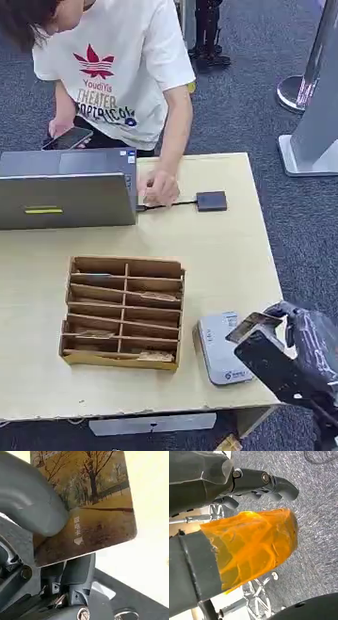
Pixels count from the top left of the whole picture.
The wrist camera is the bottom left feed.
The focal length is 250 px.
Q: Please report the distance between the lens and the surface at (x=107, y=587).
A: approx. 174.4 centimeters
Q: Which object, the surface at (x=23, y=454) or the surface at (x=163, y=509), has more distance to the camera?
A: the surface at (x=163, y=509)
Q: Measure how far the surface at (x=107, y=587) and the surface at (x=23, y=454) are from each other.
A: approx. 157.3 centimeters
